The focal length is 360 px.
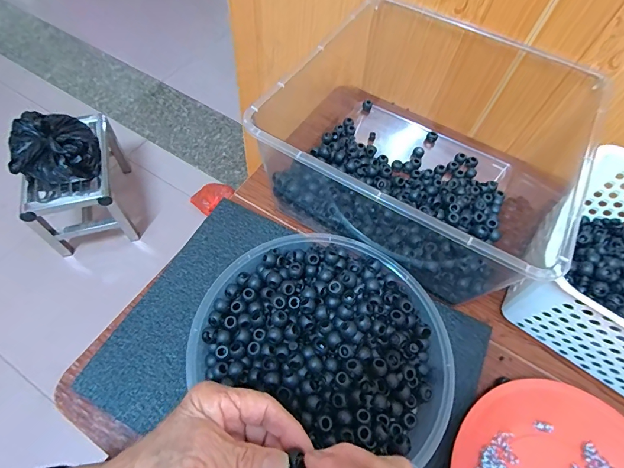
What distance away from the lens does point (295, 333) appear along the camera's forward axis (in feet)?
1.100

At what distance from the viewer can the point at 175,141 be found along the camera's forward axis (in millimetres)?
1213

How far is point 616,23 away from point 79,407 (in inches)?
25.47

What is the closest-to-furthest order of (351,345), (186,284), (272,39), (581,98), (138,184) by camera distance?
(351,345)
(186,284)
(581,98)
(272,39)
(138,184)

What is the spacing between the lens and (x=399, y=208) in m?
0.301

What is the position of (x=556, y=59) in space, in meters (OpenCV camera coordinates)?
(0.281, -0.202, 0.428)

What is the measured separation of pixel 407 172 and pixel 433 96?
0.443 ft

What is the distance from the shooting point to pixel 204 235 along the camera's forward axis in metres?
0.418

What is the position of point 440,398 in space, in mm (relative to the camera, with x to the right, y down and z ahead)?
(113, 147, 325)

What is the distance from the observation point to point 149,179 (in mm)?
1084

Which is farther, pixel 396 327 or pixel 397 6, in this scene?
pixel 397 6

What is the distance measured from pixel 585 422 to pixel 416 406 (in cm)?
15.9

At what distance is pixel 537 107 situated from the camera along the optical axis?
1.563ft

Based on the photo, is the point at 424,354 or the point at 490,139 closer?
the point at 424,354

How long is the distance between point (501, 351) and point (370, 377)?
0.527ft

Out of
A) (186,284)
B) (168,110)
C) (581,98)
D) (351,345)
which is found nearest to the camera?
(351,345)

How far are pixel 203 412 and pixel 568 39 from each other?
0.516 metres

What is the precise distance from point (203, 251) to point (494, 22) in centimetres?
43.4

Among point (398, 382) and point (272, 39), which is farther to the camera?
point (272, 39)

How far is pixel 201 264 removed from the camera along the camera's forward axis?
0.401 meters

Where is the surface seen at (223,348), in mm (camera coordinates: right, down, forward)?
(-83, 107, 333)

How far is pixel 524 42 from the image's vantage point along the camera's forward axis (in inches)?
17.01

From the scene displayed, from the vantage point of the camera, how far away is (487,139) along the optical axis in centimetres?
54.4
